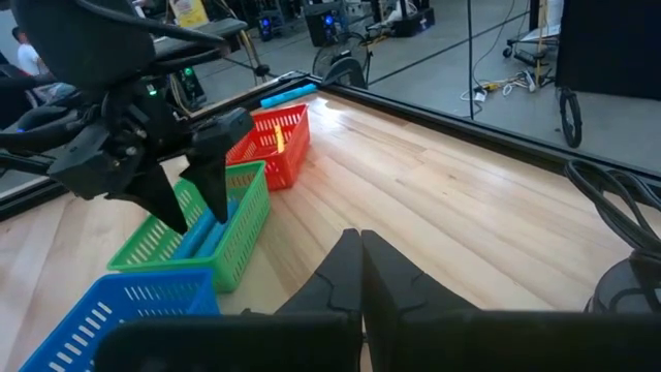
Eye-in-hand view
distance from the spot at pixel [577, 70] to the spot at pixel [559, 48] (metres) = 0.18
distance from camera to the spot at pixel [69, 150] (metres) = 0.24
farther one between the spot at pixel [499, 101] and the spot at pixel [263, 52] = spot at pixel [263, 52]
